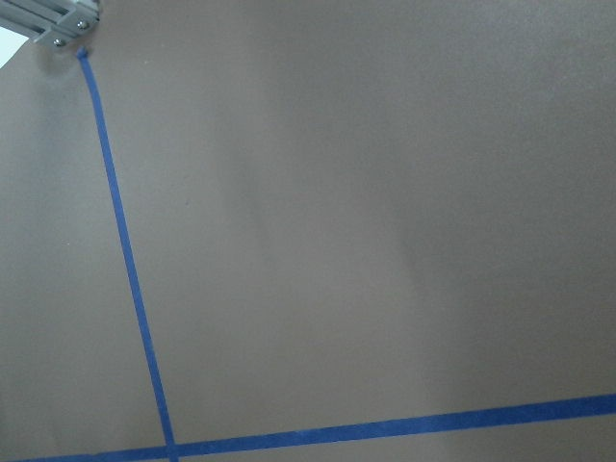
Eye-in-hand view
### Let me know whether point (316, 70) is farther from the camera than 22 cm.
yes

### So how far is point (316, 70) from point (160, 203) (centimetres)? Number only.
17

### is point (207, 356) closer than 50 cm to the camera
yes

### Which would the camera see as farther away: point (500, 438) or point (266, 195)?
point (266, 195)

### Report the depth value at point (303, 404). (in centimetres) Number only.
31

